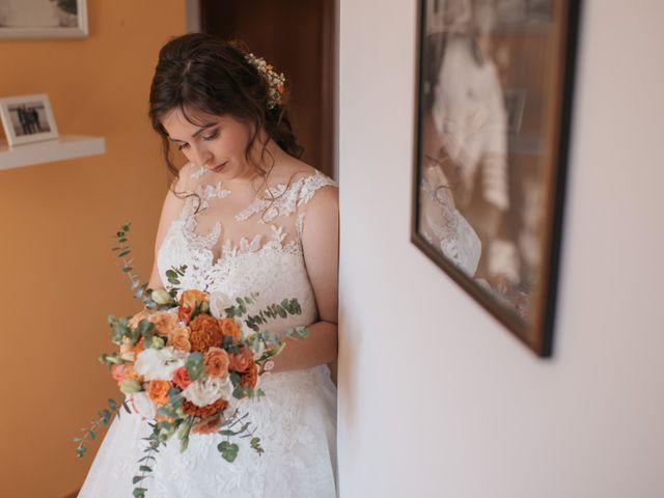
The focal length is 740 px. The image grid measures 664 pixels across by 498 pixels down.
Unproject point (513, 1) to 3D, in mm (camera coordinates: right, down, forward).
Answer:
(151, -206, 618)

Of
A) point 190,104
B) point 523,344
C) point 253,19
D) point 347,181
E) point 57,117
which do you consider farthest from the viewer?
point 253,19

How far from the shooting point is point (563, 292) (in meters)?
0.58

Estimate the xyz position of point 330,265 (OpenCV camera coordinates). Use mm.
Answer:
(-4, 39, 1782)

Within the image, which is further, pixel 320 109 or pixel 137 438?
pixel 320 109

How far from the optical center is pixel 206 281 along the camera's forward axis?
1.82 m

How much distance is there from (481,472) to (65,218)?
7.07ft

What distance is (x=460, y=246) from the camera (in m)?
0.79

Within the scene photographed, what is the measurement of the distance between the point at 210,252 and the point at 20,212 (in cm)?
95

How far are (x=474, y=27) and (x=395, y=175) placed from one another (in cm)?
37

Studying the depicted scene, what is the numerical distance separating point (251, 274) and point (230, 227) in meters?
0.17

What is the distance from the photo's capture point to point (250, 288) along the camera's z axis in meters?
1.78

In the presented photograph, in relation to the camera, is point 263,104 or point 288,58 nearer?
point 263,104

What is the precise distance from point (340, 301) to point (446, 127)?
80cm

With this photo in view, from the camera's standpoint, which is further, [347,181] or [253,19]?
[253,19]

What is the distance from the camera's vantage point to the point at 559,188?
1.84ft

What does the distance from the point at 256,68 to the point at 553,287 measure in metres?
1.43

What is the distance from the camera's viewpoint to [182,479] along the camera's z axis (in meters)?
1.73

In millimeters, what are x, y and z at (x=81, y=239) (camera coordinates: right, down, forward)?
(-904, -36, 2672)

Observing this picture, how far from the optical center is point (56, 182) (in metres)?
2.55

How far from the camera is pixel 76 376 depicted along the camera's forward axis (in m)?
2.75

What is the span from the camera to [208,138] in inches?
69.7

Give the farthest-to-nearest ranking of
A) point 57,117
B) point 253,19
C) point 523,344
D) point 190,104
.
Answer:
1. point 253,19
2. point 57,117
3. point 190,104
4. point 523,344
